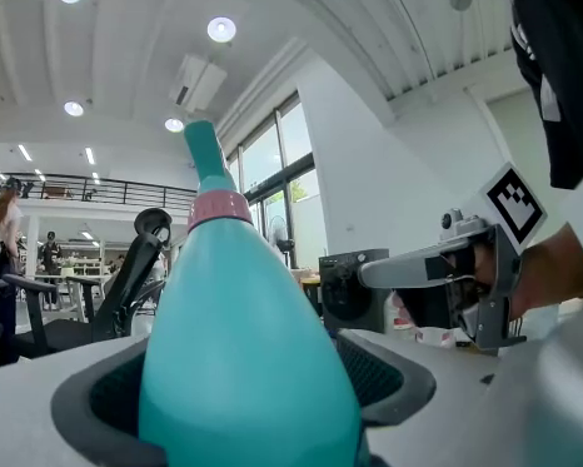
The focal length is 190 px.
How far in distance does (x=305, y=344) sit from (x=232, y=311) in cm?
3.0

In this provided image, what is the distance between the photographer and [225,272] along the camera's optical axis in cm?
7.3

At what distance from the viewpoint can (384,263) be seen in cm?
16.8

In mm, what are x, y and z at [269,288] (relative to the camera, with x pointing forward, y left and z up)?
(74, 8, -22)

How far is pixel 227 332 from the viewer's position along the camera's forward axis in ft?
0.19

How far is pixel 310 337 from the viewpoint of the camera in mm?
68

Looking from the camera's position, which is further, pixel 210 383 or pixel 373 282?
pixel 373 282

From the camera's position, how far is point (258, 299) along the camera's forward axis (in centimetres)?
6.8

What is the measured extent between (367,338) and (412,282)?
10.0cm

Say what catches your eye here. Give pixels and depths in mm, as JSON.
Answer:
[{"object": "teal plastic spray bottle", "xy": [253, 398], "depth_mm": 46}]

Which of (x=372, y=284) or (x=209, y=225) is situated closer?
(x=209, y=225)

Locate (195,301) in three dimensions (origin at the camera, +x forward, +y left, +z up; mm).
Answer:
(64, 36, -26)

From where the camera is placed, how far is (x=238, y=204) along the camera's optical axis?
10.5 centimetres

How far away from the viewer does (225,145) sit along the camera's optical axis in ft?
15.17

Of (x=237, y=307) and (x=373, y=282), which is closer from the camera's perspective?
(x=237, y=307)

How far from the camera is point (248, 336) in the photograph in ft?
0.19

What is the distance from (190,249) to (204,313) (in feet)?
0.12

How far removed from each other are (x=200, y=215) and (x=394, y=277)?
0.16m
